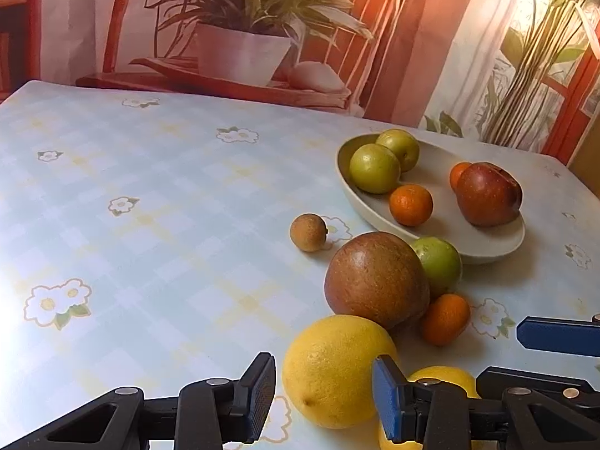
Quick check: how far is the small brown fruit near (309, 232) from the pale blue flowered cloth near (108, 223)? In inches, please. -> 5.8
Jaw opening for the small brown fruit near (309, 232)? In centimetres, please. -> 2.7
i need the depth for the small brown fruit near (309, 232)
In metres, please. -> 0.291
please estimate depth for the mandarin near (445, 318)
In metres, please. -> 0.251
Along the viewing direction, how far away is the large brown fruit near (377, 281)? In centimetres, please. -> 22.0
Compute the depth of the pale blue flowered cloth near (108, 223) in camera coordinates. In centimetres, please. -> 27.7
